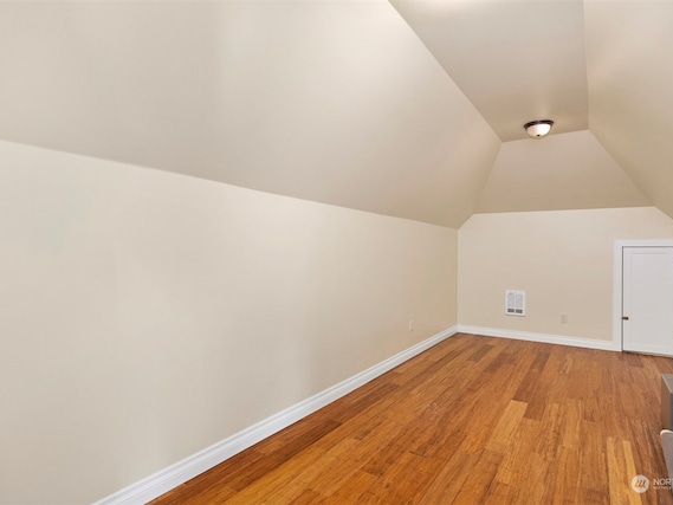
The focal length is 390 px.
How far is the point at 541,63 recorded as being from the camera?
9.17ft

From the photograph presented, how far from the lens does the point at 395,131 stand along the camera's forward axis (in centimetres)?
316

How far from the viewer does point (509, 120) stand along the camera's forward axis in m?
3.96

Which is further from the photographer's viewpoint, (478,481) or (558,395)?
(558,395)

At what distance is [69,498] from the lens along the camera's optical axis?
177 cm

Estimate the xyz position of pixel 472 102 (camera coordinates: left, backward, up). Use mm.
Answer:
(-1240, -3547, 1368)

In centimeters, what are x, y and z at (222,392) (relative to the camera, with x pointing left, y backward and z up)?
(71, -246, -88)

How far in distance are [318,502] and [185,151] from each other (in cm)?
201

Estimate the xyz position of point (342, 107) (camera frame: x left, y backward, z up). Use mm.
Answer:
(-39, -2543, 947)

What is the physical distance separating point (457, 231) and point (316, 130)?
439 centimetres

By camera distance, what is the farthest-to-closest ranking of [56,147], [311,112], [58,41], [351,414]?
1. [351,414]
2. [311,112]
3. [56,147]
4. [58,41]

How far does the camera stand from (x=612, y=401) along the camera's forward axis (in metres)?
3.50

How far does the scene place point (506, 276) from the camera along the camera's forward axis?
237 inches

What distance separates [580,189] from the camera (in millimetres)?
5099

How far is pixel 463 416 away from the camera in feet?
10.5

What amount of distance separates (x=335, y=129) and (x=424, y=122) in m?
1.05

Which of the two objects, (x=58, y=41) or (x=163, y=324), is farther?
(x=163, y=324)

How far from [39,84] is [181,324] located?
130 cm

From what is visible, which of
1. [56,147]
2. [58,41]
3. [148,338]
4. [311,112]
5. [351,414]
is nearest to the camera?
[58,41]

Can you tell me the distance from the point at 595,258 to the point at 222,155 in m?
5.29

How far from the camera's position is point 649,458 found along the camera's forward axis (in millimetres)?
2527

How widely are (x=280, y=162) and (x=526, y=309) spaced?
483 centimetres
